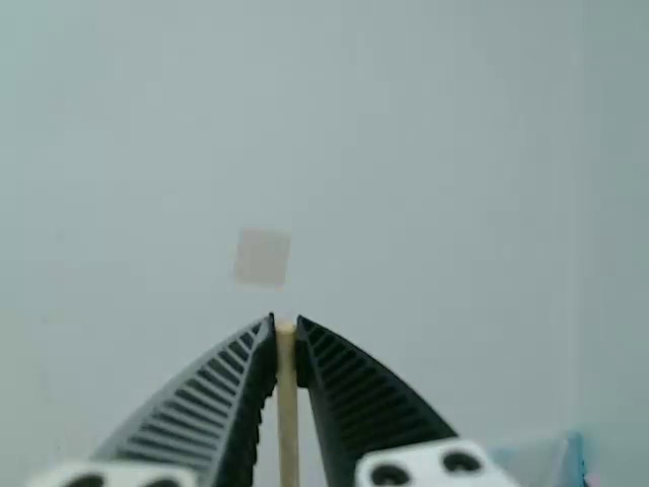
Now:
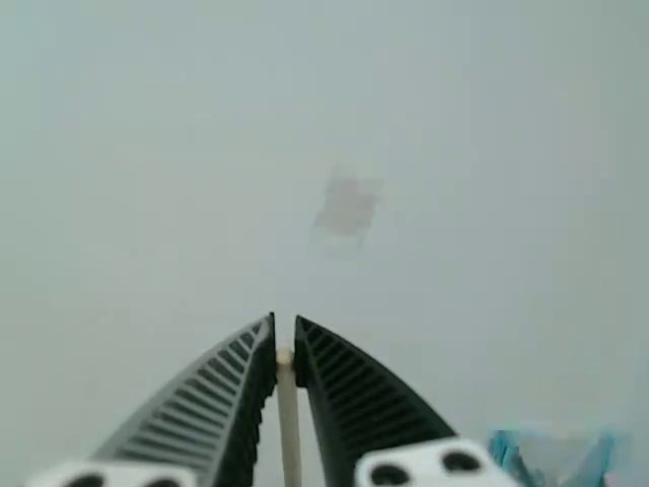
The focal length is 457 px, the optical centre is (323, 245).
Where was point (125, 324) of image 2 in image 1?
[46, 444]
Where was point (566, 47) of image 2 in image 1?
[410, 100]
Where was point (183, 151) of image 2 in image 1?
[81, 251]
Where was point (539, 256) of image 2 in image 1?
[447, 279]
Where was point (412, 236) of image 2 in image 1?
[326, 287]
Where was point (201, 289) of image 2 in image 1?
[124, 387]
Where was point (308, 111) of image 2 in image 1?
[200, 191]
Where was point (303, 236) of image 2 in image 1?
[221, 309]
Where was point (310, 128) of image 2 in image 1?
[205, 206]
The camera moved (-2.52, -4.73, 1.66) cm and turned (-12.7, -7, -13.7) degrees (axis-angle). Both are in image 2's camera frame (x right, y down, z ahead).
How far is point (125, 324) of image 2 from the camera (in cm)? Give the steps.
Same point in image 1: (46, 444)
Lens distortion: small
Corrected for the turn = (46, 444) rotated by (12.7, 7, 13.7) degrees = (106, 269)
Disparity in y = 269 - 324 = -55 px
Pixels from centre = 269 - 245 = 24 px
Depth = (focal length * move down - pixels from centre * move ahead) / disparity = (457 * (-4.73) - 24 * 1.66) / (-55) = (-2161.61 - 39.84) / (-55) = -2201.45 / (-55) = 40.0 cm
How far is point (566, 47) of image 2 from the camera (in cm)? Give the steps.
Same point in image 1: (410, 100)
Lens distortion: small
Corrected for the turn = (410, 100) rotated by (12.7, 7, 13.7) degrees = (531, 7)
Disparity in y = 7 - 47 = -40 px
Pixels from centre = 7 - 245 = -238 px
Depth = (focal length * move down - pixels from centre * move ahead) / disparity = (457 * (-4.73) - (-238) * 1.66) / (-40) = (-2161.61 - (-395.08)) / (-40) = -1766.53 / (-40) = 44.2 cm
